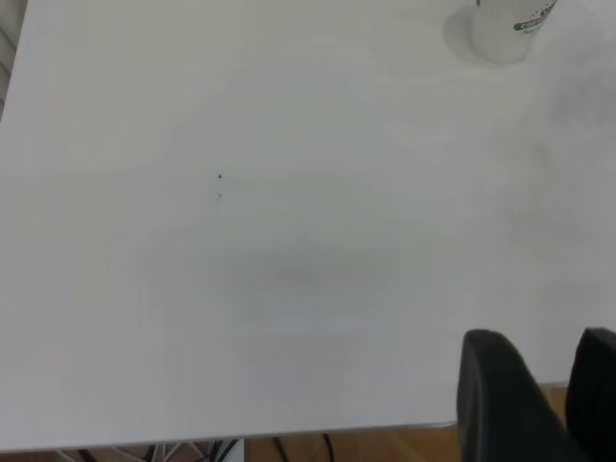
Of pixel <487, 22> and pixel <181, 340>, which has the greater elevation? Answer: Pixel <487, 22>
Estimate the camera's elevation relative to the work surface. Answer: Around 48.3 cm
